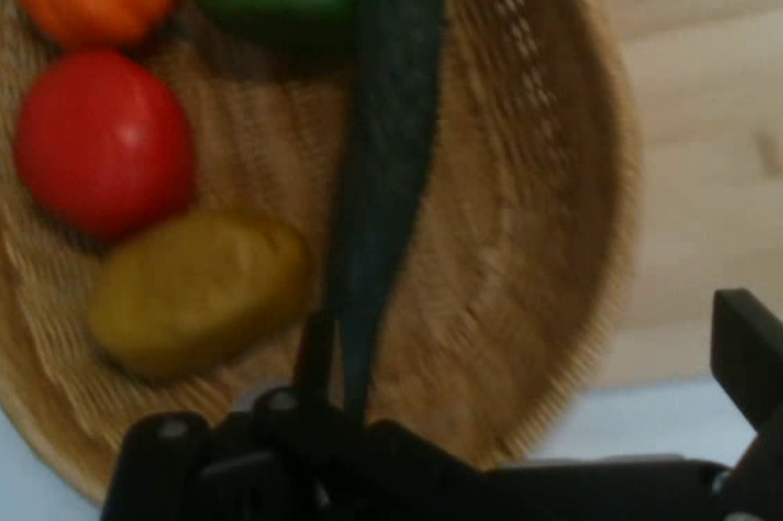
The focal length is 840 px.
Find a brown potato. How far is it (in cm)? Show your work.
Location: (199, 293)
Edge pixels: (96, 341), (303, 237)
Apparent size = √((303 - 96)² + (341 - 237)²) = 232 px
True size ≈ 9.2 cm
Depth = focal length · true size / apparent size = 840 · 9.2 / 232 = 33.3 cm
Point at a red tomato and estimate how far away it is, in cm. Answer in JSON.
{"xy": [102, 142], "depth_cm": 33.0}
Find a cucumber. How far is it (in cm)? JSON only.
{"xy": [389, 133], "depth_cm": 31.7}
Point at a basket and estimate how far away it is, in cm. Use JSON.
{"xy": [576, 201], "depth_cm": 32.6}
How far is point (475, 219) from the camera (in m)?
0.360
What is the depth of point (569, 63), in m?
0.323
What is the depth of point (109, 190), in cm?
33.2
